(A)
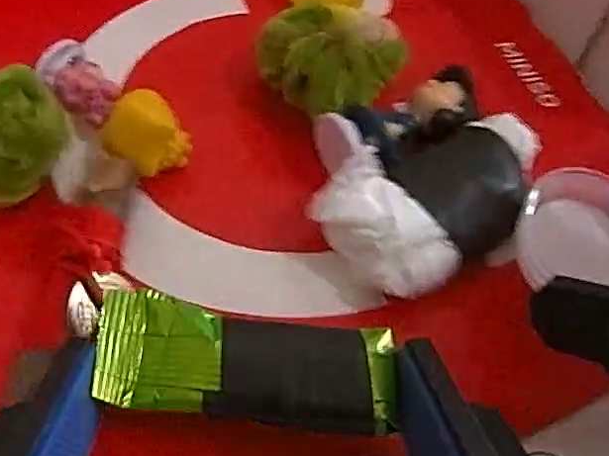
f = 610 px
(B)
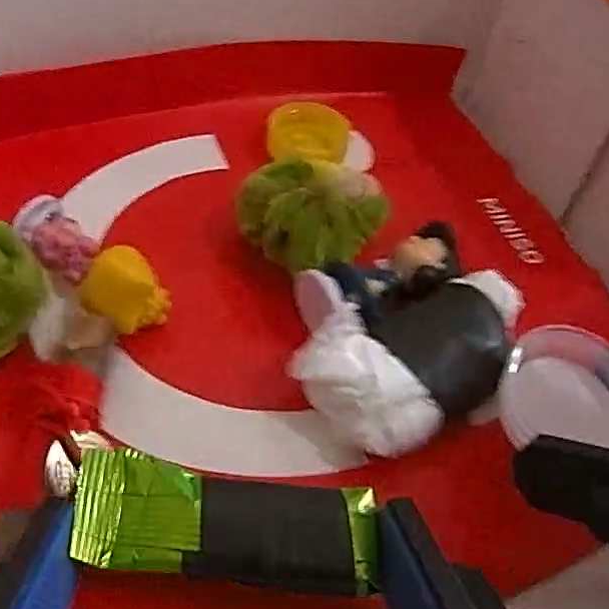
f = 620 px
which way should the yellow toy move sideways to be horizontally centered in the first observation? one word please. right
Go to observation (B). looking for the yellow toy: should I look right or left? left
